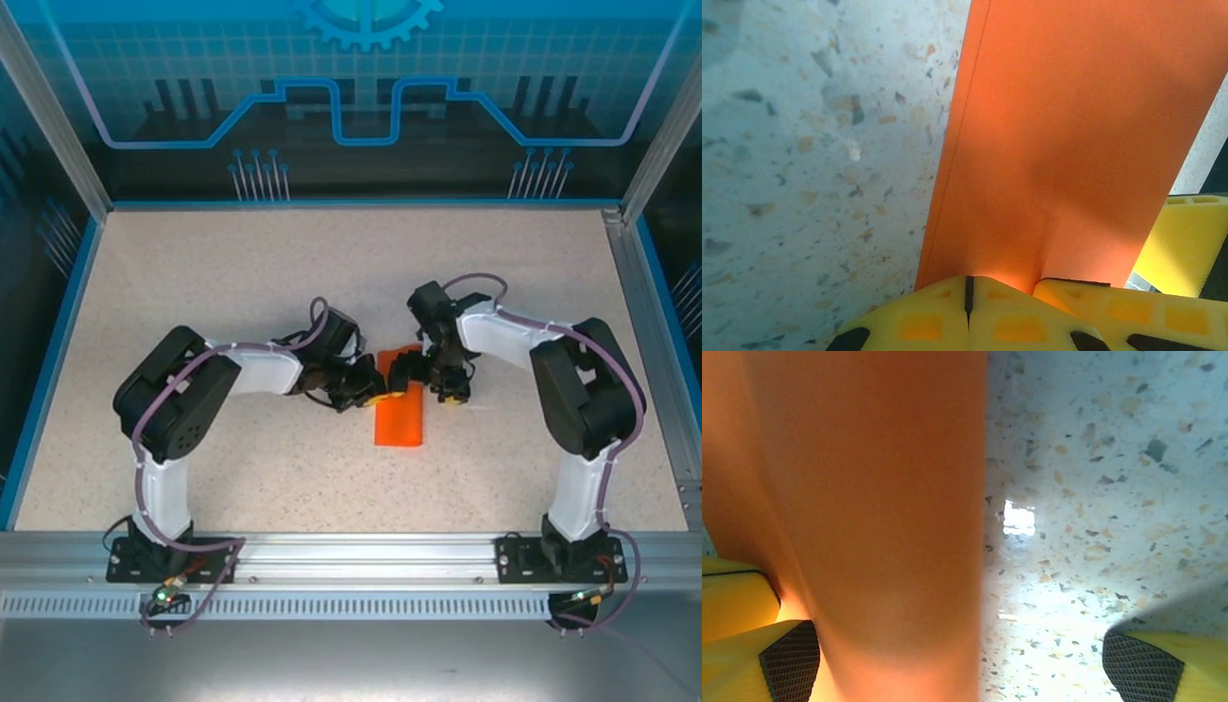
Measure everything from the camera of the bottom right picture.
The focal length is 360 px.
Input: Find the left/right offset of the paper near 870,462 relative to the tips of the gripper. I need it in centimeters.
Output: 2.0 cm to the left
